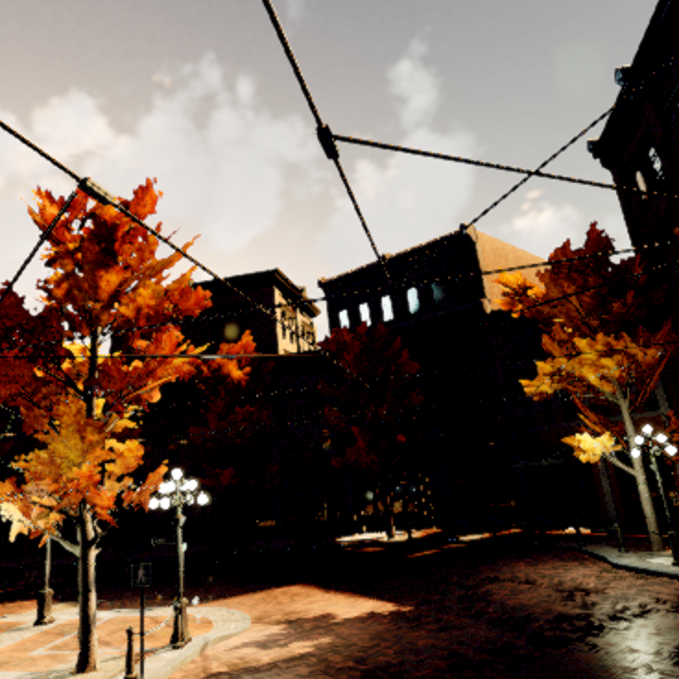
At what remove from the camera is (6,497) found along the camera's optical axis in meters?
11.6

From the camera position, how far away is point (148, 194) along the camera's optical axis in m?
11.8

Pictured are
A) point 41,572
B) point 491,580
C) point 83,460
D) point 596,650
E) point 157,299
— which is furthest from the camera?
point 41,572

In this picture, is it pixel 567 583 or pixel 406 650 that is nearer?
pixel 406 650

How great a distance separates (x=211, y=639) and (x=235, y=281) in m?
24.4

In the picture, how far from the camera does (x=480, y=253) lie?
1187 inches

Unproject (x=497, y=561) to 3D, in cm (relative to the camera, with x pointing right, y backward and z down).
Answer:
(527, -2141, 736)

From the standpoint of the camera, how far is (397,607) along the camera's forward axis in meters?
16.0

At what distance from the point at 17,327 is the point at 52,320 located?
86cm

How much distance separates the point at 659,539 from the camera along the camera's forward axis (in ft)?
64.1

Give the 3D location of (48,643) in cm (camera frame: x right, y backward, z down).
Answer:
(-715, -1496, 730)

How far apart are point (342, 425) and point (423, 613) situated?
48.3 ft

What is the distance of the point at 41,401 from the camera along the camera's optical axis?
12.5 m

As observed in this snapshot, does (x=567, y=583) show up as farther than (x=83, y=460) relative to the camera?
Yes

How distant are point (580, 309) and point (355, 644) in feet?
41.8

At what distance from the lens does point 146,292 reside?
41.2 ft

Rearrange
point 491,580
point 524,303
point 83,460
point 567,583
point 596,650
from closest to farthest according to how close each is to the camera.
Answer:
point 596,650, point 83,460, point 567,583, point 491,580, point 524,303

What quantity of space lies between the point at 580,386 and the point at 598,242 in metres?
4.90

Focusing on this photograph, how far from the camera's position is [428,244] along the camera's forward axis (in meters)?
31.1

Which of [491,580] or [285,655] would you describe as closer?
[285,655]

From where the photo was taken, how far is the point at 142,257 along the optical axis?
13.4 m

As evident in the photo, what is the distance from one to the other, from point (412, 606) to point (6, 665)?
9.51m

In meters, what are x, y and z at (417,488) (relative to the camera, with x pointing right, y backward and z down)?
(3.88, -31.49, 7.33)
